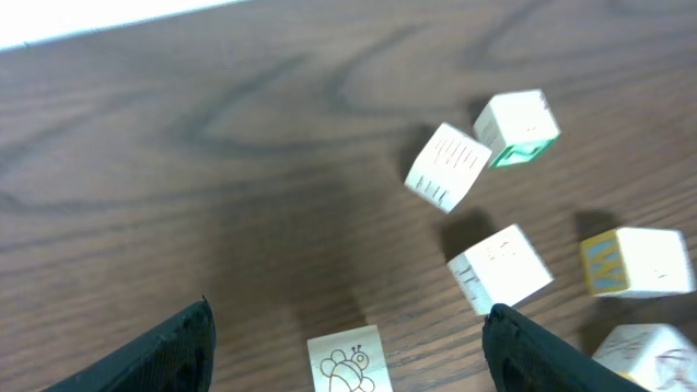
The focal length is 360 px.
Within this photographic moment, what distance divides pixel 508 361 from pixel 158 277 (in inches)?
6.65

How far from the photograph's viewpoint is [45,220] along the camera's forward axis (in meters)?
0.191

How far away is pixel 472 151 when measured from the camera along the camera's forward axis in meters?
0.186

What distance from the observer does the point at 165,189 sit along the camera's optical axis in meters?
0.201

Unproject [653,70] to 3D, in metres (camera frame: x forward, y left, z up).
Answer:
(0.257, -0.224, 0.092)

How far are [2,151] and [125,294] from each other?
4.64 inches

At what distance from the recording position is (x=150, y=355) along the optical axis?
6.6 cm

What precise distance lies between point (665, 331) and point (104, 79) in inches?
13.20

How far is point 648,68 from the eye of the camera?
25.7 centimetres

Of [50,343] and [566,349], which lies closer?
[566,349]

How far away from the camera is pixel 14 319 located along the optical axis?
0.171m

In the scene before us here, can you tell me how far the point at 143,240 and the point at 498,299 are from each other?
0.181 m

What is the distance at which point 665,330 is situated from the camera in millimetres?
156

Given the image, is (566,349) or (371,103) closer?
(566,349)

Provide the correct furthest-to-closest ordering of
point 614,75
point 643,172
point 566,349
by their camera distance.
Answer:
point 614,75
point 643,172
point 566,349

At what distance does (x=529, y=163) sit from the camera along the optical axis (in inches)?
8.69

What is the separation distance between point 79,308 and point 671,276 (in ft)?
0.946

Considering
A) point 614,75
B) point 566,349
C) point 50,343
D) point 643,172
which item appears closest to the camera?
point 566,349

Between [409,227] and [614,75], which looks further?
[614,75]

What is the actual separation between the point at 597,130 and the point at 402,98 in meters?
0.133

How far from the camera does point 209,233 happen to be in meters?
0.193

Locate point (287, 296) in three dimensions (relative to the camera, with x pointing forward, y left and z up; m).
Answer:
(0.182, 0.031, -0.051)

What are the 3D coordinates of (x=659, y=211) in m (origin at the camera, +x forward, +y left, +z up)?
(0.213, -0.190, -0.010)
